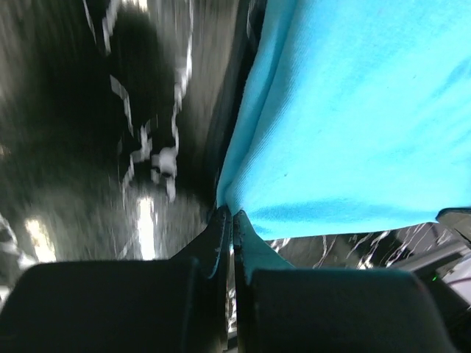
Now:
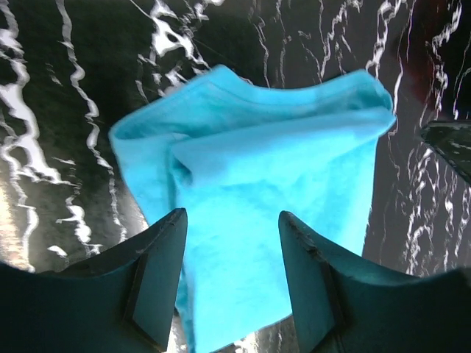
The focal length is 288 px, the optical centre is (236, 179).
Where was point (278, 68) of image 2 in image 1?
out of view
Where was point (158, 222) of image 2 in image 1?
on the gripper
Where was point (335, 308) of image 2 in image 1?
on the gripper
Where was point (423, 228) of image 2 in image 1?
out of view
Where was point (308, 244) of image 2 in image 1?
on the gripper
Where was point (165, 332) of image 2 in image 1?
on the gripper
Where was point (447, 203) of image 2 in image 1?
out of view
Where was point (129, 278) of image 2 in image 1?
on the gripper
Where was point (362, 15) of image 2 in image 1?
out of view
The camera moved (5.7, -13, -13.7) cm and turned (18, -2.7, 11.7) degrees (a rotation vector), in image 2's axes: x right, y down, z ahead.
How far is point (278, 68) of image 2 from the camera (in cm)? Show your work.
Match in image 1: out of view, so can't triangulate
Depth ≈ 24.3 cm
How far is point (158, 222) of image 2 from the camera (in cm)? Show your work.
Match in image 1: it moves with the camera, so can't triangulate
Depth ≈ 12.1 cm
